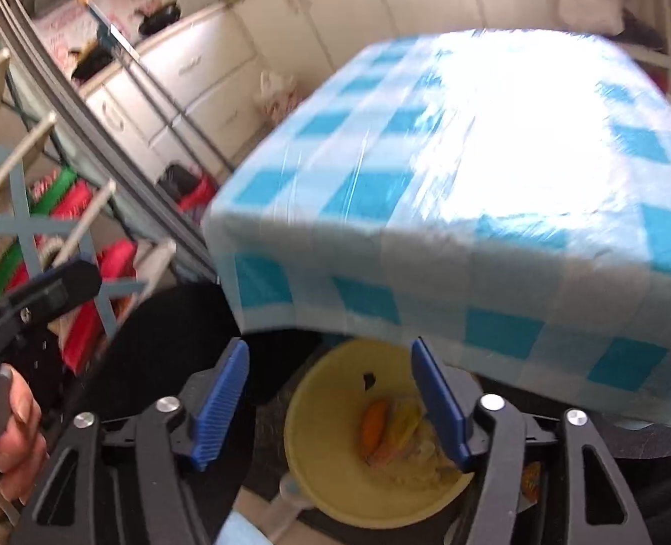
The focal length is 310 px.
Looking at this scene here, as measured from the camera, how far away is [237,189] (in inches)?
11.58

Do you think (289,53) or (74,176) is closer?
(74,176)

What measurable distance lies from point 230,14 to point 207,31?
18.6 cm

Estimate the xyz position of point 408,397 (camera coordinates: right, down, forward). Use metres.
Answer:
(0.124, 0.212, 0.479)

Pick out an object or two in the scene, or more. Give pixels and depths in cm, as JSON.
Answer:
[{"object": "orange peel", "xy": [374, 423], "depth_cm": 47.9}, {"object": "yellow bowl", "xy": [324, 411], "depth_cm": 39.1}]

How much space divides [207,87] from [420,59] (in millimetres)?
1141

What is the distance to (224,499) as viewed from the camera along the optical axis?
0.701 feet

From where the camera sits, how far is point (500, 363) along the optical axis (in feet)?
0.668

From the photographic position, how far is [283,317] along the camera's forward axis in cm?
31.4

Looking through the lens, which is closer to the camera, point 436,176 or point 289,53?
point 436,176

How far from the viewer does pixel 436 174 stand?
0.202 m

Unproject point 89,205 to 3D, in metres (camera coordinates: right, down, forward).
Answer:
(-0.405, -0.110, 0.379)

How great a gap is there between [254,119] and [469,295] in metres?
1.486

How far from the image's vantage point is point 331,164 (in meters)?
0.258

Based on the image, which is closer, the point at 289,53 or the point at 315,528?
the point at 315,528

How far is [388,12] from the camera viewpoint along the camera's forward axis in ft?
2.832

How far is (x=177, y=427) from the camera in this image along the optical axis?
0.067 metres

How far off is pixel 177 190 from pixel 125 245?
0.422 meters
